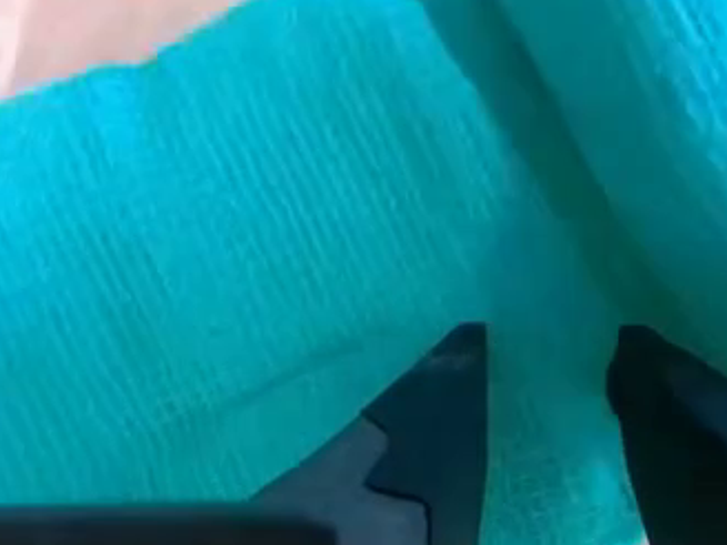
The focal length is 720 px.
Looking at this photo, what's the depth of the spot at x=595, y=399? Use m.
0.113 metres
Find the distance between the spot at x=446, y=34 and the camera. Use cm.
12.7 centimetres
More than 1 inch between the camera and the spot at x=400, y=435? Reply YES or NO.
YES
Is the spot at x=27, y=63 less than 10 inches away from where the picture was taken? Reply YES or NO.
YES
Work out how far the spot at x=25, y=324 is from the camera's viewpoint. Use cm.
13.1 centimetres
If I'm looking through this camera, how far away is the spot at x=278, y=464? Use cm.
11.9 centimetres
